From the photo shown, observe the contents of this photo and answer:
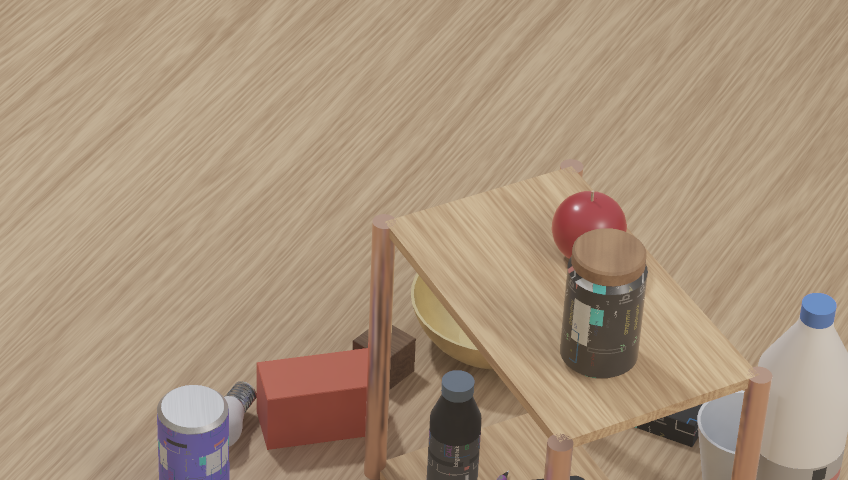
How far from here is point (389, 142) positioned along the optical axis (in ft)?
9.969

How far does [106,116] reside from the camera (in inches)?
120.31

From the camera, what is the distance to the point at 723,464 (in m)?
2.567

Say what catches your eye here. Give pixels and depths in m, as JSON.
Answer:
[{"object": "box", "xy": [312, 398], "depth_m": 2.617}, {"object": "bottle", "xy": [806, 398], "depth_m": 2.381}]

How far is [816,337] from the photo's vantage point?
2370mm

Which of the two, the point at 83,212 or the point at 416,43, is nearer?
the point at 83,212

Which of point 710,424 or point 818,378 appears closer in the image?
point 818,378

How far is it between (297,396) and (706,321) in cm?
45.8

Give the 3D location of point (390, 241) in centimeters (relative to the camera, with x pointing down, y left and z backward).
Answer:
(0.1, 3.0, -243.7)

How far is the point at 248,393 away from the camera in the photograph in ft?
8.733

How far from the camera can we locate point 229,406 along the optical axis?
103.47 inches

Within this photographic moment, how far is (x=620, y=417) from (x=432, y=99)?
3.033 feet

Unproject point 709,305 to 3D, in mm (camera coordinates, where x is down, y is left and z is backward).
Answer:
(68, -297, -2841)

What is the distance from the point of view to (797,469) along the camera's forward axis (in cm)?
243.1

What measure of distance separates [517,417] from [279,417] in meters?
0.238

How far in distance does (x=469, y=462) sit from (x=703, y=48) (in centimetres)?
84.4

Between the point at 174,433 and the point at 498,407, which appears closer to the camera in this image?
the point at 174,433

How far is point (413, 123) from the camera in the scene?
306.8 cm
